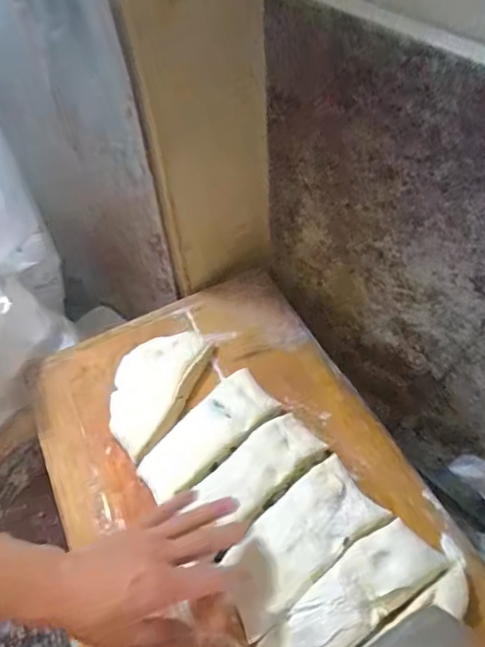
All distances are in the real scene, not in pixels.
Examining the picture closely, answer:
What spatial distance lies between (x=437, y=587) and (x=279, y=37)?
0.573m

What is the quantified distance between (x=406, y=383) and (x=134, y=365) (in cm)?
38.8

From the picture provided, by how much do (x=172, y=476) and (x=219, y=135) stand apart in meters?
0.442

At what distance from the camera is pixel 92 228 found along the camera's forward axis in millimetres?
927

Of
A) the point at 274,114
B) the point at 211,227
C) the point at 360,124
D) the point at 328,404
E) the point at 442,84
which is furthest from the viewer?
the point at 211,227

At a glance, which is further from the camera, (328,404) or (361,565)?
(328,404)

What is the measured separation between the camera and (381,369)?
776mm

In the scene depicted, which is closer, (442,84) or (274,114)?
(442,84)

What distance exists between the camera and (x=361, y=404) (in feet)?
2.233

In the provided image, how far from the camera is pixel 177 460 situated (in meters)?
0.617

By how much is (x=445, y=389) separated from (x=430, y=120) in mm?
371

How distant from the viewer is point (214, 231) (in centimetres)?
76.2

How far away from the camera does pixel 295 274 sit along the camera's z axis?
777 mm

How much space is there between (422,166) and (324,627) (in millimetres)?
445

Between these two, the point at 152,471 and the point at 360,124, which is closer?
the point at 360,124

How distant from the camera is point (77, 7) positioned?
20.50 inches

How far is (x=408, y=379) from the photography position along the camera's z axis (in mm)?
744

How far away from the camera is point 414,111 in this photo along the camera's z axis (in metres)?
0.449

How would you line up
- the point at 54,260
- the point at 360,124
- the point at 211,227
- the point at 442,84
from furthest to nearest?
the point at 54,260, the point at 211,227, the point at 360,124, the point at 442,84

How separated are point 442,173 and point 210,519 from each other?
1.284 feet

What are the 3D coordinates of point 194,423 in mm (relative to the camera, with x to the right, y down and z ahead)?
(-59, 123, 639)

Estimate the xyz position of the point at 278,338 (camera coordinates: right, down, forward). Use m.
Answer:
(0.049, 0.022, 0.724)

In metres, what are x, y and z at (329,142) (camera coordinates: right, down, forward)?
(0.093, -0.192, 0.549)
